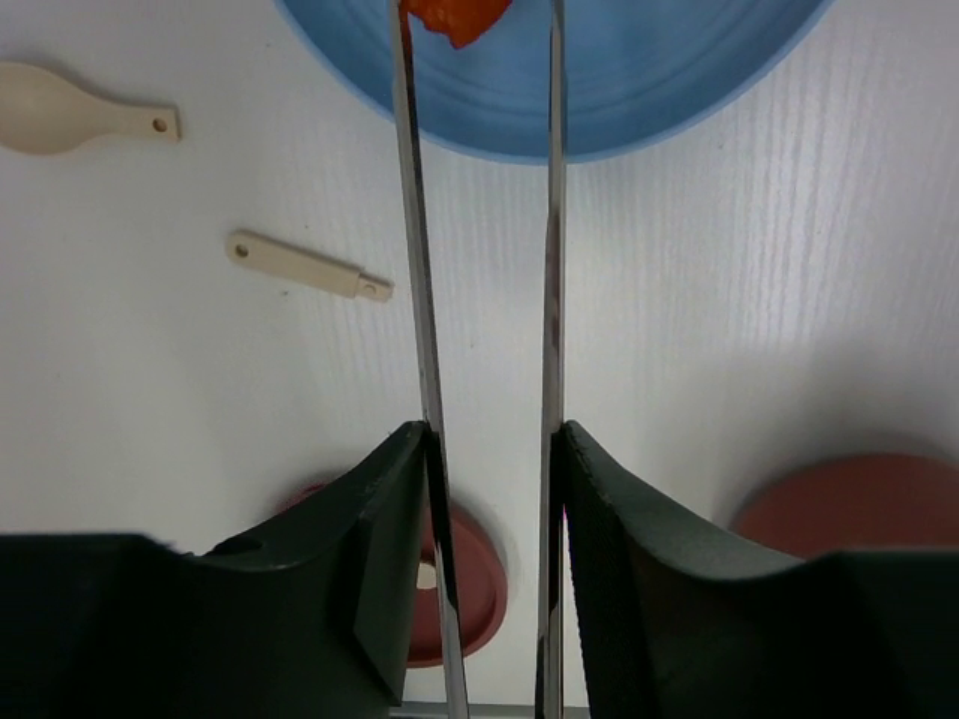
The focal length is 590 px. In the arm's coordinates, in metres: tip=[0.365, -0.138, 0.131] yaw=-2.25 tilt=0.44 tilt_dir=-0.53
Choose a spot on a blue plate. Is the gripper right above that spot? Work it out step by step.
Blue plate: at (651, 63)
Spot straight below the gripper: (512, 291)
Gap right in the image ≈ 0.048 m
Gap up in the image ≈ 0.087 m
Image right, in the arm's axes = (cos(yaw), sin(yaw)) = (cos(-2.25), sin(-2.25)) = (-0.628, -0.778)
Image up, in the arm's axes = (-sin(yaw), cos(yaw)) = (0.778, -0.628)
Move = gap right · image right + gap up · image up = 0.048 · (-0.628, -0.778) + 0.087 · (0.778, -0.628) = (0.038, -0.092) m
Goal = tip + move = (0.365, -0.138) + (0.038, -0.092) = (0.403, -0.230) m
Distance to move = √(0.038² + (-0.092)²) = 0.100 m
Lined up (within 0.02 m)? 0.100 ≥ 0.02, so no
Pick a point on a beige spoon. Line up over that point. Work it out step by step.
Beige spoon: at (48, 116)
Spot straight below the gripper: (512, 291)
Gap right in the image ≈ -0.179 m
Gap up in the image ≈ 0.072 m
Image right, in the arm's axes = (cos(yaw), sin(yaw)) = (cos(-2.25), sin(-2.25)) = (-0.628, -0.778)
Image up, in the arm's axes = (-sin(yaw), cos(yaw)) = (0.778, -0.628)
Move = gap right · image right + gap up · image up = -0.179 · (-0.628, -0.778) + 0.072 · (0.778, -0.628) = (0.168, 0.094) m
Goal = tip + move = (0.365, -0.138) + (0.168, 0.094) = (0.533, -0.044) m
Distance to move = √(0.168² + 0.094²) = 0.193 m
Lined up before moving (within 0.02 m)? 0.193 ≥ 0.02, so no
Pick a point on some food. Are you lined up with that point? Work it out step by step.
Food: at (460, 21)
Spot straight below the gripper: (512, 291)
Gap right in the image ≈ -0.017 m
Gap up in the image ≈ 0.101 m
Image right, in the arm's axes = (cos(yaw), sin(yaw)) = (cos(-2.25), sin(-2.25)) = (-0.628, -0.778)
Image up, in the arm's axes = (-sin(yaw), cos(yaw)) = (0.778, -0.628)
Move = gap right · image right + gap up · image up = -0.017 · (-0.628, -0.778) + 0.101 · (0.778, -0.628) = (0.089, -0.050) m
Goal = tip + move = (0.365, -0.138) + (0.089, -0.050) = (0.454, -0.188) m
Distance to move = √(0.089² + (-0.050)²) = 0.102 m
Lined up (within 0.02 m)? 0.102 ≥ 0.02, so no
